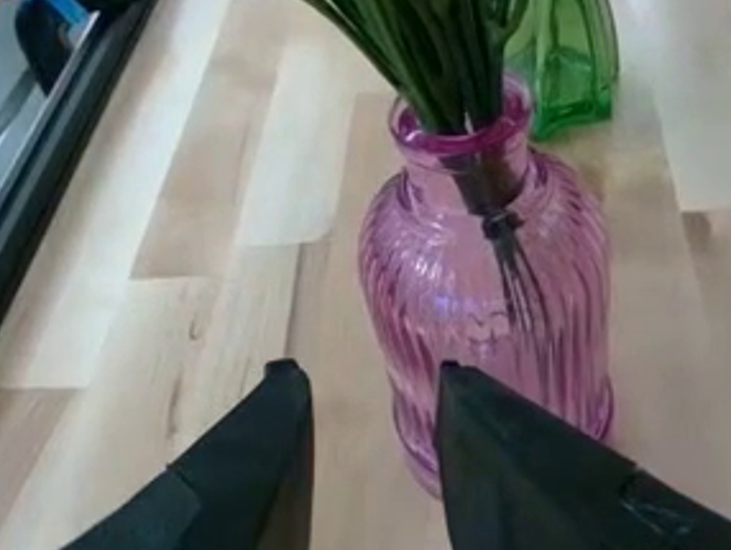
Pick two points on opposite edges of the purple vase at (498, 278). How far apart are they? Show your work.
Real span ≈ 5.9 cm
Endpoints: (368, 310), (606, 252)
Apparent span = √((606 - 368)² + (310 - 252)²) = 245 px
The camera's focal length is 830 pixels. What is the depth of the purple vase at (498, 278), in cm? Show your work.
Distance from the camera = focal length · real span / apparent span = 830 · 5.9 / 245 = 20.0 cm
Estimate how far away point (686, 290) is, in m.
0.278
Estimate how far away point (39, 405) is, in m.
0.315
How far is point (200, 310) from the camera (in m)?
0.327
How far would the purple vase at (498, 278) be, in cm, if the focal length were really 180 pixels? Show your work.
Distance from the camera = focal length · real span / apparent span = 180 · 5.9 / 245 = 4.3 cm
